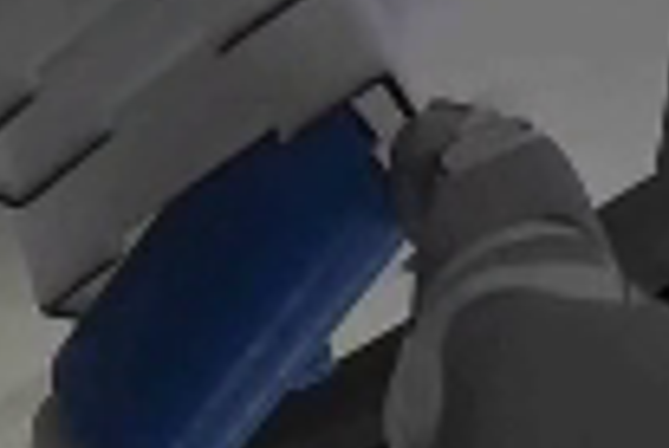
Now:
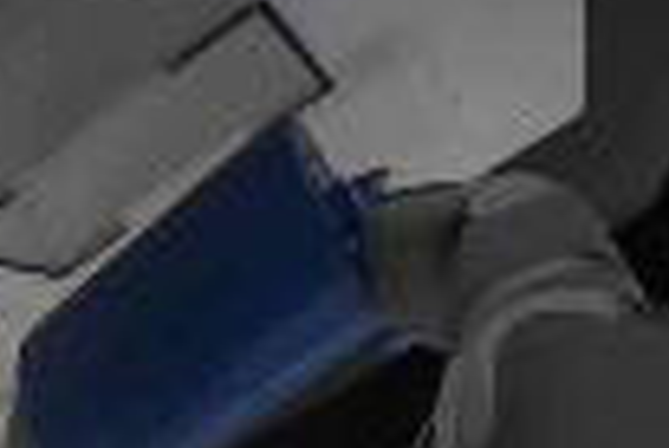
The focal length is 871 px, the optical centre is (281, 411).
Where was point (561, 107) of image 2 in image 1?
[635, 167]
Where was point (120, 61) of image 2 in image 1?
[237, 129]
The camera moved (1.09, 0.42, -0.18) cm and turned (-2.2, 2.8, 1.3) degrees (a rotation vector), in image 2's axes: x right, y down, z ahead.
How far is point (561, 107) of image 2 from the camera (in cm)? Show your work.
Same point in image 1: (635, 167)
Lens distortion: too large to triangulate
Depth by eye ≈ 31.2 cm
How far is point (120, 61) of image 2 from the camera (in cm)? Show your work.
Same point in image 1: (237, 129)
Lens distortion: too large to triangulate
Depth by eye ≈ 12.6 cm
